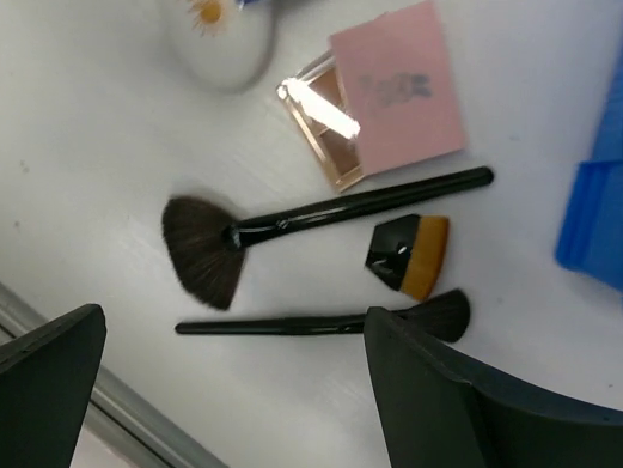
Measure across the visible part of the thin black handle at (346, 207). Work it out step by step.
Actual size ≈ 14.6 cm
Edge pixels: (230, 238), (491, 170)
Size in pixels = √((491 - 230)² + (238 - 170)²) = 270 px
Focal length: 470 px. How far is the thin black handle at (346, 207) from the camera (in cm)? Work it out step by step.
Distance from the camera = focal length · actual size / size in pixels = 470 · 14.6 / 270 = 25.4 cm
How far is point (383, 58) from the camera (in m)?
0.231
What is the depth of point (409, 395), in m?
0.107
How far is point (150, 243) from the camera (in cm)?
30.1
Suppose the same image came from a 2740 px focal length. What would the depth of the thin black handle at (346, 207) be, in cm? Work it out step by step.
Distance from the camera = focal length · actual size / size in pixels = 2740 · 14.6 / 270 = 148.2 cm
